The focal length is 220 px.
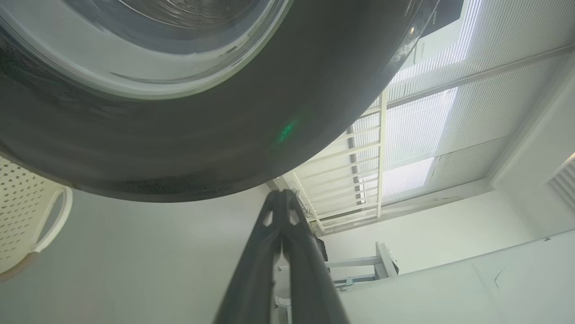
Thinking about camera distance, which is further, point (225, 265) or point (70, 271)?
point (225, 265)

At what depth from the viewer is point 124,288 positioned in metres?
0.482

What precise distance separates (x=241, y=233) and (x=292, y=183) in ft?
3.191

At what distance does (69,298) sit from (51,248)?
98 mm

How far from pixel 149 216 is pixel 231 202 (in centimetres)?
51.0

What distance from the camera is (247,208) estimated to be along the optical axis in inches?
50.58

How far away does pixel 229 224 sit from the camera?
3.362 feet

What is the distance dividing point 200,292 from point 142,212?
0.330 metres

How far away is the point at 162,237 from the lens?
2.078ft

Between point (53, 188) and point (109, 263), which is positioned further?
point (109, 263)

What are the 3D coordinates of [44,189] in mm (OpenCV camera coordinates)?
(-398, 49, 338)

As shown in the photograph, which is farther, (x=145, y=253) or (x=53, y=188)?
(x=145, y=253)

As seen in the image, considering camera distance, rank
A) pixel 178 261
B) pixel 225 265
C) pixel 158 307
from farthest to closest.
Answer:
pixel 225 265 → pixel 178 261 → pixel 158 307

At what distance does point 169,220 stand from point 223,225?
0.326 meters

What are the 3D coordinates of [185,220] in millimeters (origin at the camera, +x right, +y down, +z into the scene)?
(-351, 212, 754)

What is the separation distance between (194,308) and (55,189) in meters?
0.529

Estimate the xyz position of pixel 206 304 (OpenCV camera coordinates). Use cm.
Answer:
(-26.5, 48.1, 71.2)

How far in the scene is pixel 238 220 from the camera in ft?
3.694

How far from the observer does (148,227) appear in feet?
1.971

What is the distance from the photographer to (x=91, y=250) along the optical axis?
1.460 feet

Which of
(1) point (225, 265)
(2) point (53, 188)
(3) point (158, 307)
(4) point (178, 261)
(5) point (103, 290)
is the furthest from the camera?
(1) point (225, 265)

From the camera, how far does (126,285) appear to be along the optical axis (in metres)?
0.492

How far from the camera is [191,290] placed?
0.674 m
